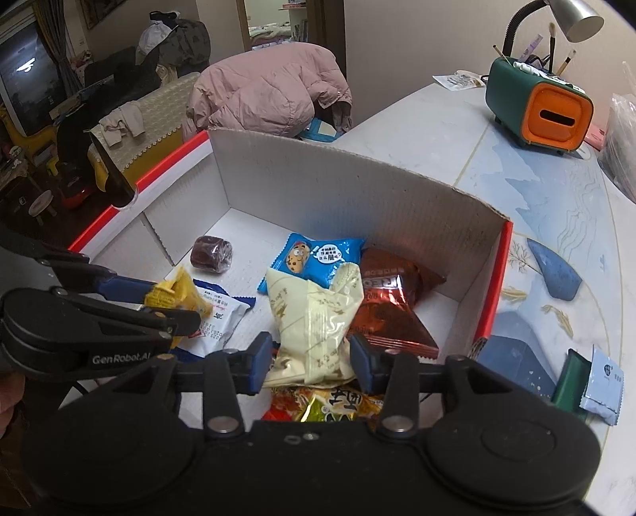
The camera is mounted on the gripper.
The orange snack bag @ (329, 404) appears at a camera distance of one hundred forty-nine millimetres.
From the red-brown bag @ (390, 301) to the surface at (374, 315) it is fourteen millimetres.
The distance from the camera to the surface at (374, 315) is one hundred eighty-six millimetres.
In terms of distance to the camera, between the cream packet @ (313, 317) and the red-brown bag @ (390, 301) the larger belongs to the red-brown bag.
